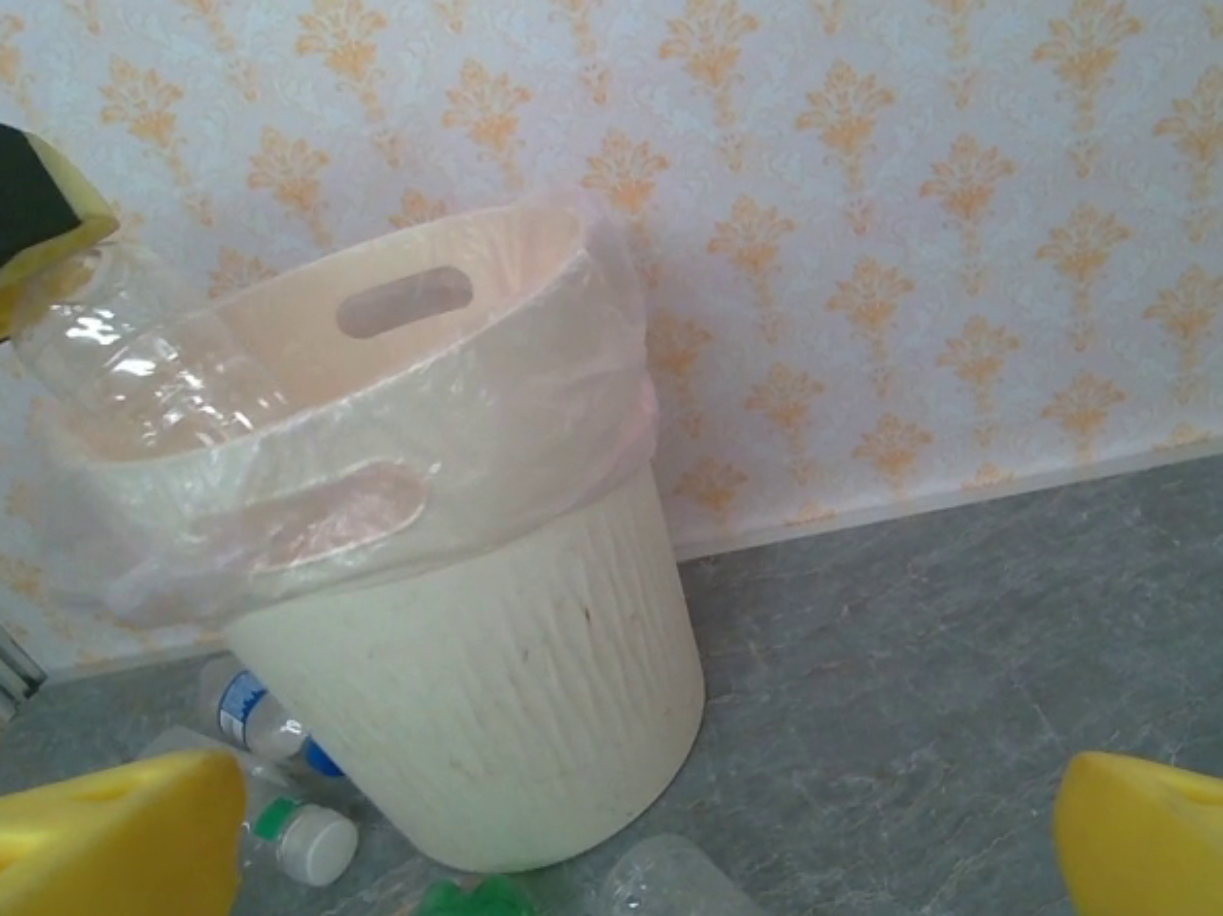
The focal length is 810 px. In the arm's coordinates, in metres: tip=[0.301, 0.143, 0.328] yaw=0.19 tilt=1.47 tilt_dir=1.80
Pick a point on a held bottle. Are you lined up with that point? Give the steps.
Held bottle: at (126, 362)
Going straight down, the gripper lands: below the image
Offset right in the image ≈ -0.203 m
Offset up in the image ≈ 0.221 m
Image right, in the arm's axes = (cos(yaw), sin(yaw)) = (cos(0.19), sin(0.19)) = (0.982, 0.189)
Image up, in the arm's axes = (-sin(yaw), cos(yaw)) = (-0.189, 0.982)
Move = offset right × image right + offset up × image up = -0.203 × (0.982, 0.189) + 0.221 × (-0.189, 0.982) = (-0.241, 0.179) m
Goal = tip + move = (0.301, 0.143) + (-0.241, 0.179) = (0.060, 0.322) m
Length of the move = √((-0.241)² + 0.179²) = 0.300 m
Lined up (within 0.02 m)? 0.300 ≥ 0.02, so no
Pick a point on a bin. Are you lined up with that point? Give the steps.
Bin: at (479, 622)
Going straight down, the gripper lands: below the image
Offset right in the image ≈ -0.114 m
Offset up in the image ≈ 0.196 m
Image right, in the arm's axes = (cos(yaw), sin(yaw)) = (cos(0.19), sin(0.19)) = (0.982, 0.189)
Image up, in the arm's axes = (-sin(yaw), cos(yaw)) = (-0.189, 0.982)
Move = offset right × image right + offset up × image up = -0.114 × (0.982, 0.189) + 0.196 × (-0.189, 0.982) = (-0.149, 0.171) m
Goal = tip + move = (0.301, 0.143) + (-0.149, 0.171) = (0.152, 0.314) m
Length of the move = √((-0.149)² + 0.171²) = 0.227 m
Lined up (within 0.02 m)? 0.227 ≥ 0.02, so no
